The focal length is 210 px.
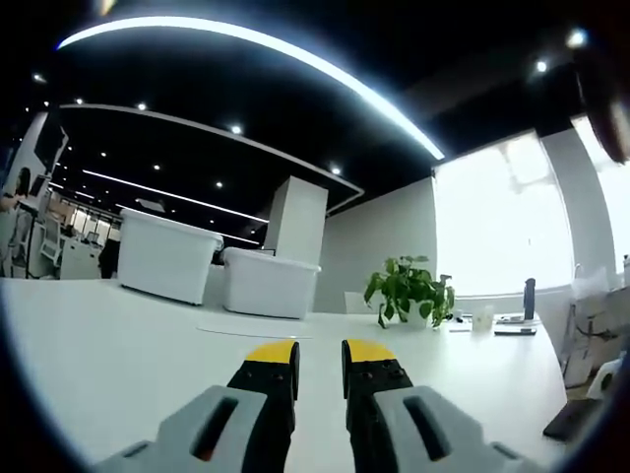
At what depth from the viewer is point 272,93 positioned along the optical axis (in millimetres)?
1996

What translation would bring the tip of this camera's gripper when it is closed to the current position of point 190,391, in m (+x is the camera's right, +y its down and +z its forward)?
(-0.132, 0.105, 0.013)

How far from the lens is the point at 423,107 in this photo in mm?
1868

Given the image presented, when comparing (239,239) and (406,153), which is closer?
(406,153)

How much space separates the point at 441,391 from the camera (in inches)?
7.27

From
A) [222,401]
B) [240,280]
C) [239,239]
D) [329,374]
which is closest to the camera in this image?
[222,401]

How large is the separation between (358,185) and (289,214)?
1349mm

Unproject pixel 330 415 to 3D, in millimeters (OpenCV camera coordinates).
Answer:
(9, 176, 153)

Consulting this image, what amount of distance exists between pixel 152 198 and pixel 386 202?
5852 millimetres

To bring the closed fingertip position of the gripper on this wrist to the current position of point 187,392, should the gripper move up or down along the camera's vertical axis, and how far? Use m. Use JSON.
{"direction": "down", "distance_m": 0.104}

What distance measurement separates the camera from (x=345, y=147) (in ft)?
9.26

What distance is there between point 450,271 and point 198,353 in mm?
2582

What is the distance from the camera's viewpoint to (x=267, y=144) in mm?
2724

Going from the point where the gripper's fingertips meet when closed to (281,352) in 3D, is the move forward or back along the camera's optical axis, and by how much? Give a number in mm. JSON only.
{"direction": "back", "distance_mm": 31}

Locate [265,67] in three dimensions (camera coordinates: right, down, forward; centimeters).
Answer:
(-61.9, -190.5, 163.8)

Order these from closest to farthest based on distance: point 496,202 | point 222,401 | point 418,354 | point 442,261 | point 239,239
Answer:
point 222,401
point 418,354
point 496,202
point 442,261
point 239,239

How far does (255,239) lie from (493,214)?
569.4cm

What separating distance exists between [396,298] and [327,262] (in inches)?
142.04

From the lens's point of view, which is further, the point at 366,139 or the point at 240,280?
the point at 366,139

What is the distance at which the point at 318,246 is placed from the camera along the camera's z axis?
131.64 inches

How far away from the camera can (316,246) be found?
332.5 cm

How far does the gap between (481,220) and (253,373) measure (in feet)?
8.70

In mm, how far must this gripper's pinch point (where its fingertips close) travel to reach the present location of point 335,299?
3816

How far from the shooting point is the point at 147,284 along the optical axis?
51.8cm

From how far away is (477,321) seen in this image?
62.5cm

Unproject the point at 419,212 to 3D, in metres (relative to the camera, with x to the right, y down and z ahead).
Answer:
(1.423, -0.399, 2.742)

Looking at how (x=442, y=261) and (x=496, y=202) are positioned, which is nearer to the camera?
(x=496, y=202)
